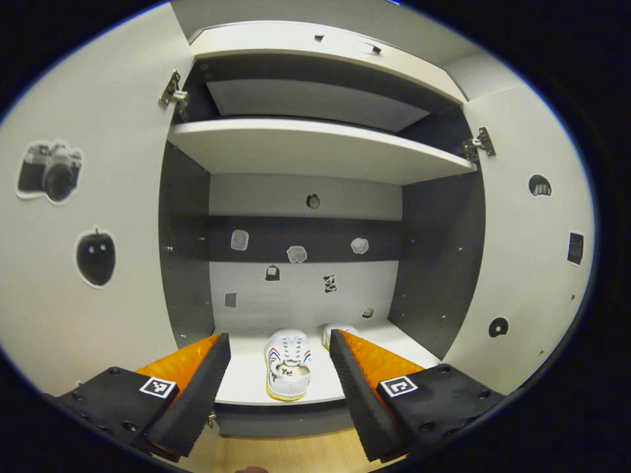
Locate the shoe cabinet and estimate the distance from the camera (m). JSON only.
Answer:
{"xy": [318, 148], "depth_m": 0.293}

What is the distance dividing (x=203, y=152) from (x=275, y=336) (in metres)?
0.433

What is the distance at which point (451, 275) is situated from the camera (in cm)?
37.4

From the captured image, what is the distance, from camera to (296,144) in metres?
0.274

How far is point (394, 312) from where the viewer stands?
0.537 meters

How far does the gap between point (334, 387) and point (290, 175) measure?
494 millimetres

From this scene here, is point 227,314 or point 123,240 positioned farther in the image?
point 227,314

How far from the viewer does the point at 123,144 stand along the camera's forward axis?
0.320 feet

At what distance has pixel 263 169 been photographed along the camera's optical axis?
15.80 inches

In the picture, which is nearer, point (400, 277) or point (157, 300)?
point (157, 300)

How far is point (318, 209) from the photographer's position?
1.561ft

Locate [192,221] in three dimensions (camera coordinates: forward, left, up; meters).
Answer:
(0.318, 0.212, 0.030)

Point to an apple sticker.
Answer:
(95,257)

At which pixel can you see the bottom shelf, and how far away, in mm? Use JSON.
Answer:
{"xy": [246, 387], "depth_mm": 256}

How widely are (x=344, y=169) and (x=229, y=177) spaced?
24.8 centimetres

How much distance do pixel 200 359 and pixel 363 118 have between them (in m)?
0.585

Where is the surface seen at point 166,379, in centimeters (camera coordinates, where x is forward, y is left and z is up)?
(6.1, 6.9, -8.4)

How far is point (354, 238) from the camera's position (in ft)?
1.663

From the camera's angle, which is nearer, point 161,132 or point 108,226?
point 108,226

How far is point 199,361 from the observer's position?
0.090 m
